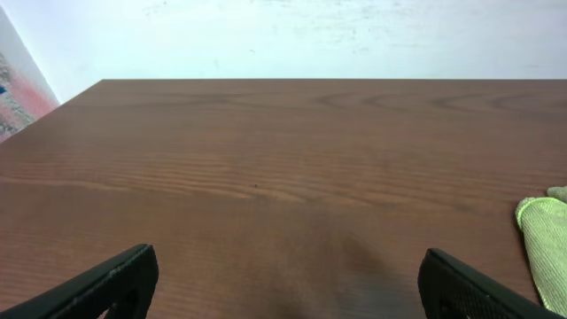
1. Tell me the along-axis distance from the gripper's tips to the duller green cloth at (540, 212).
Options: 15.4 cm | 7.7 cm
15.4 cm
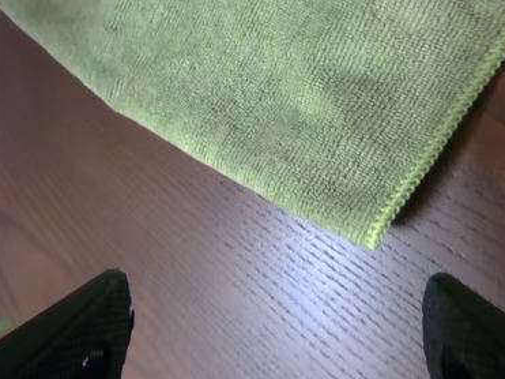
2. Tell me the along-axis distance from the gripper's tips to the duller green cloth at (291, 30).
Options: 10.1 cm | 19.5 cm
10.1 cm
